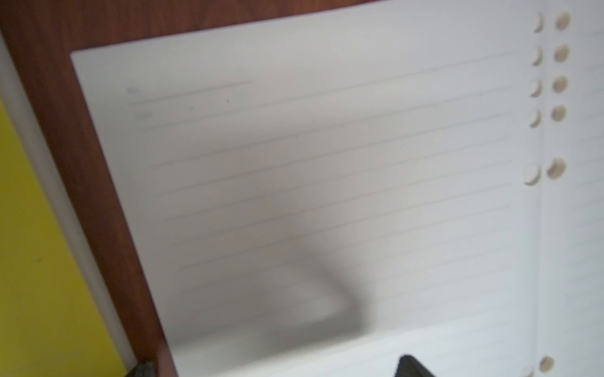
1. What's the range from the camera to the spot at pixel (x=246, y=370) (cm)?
About 10.1 cm.
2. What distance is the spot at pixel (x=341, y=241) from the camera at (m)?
Looks like 0.102 m.
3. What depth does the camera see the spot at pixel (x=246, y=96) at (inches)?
3.4 in.
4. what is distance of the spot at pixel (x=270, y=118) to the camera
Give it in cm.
Roughly 9.0 cm from the viewpoint.
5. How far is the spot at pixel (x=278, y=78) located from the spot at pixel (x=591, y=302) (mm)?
About 167 mm.
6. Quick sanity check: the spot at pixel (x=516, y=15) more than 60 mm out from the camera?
yes
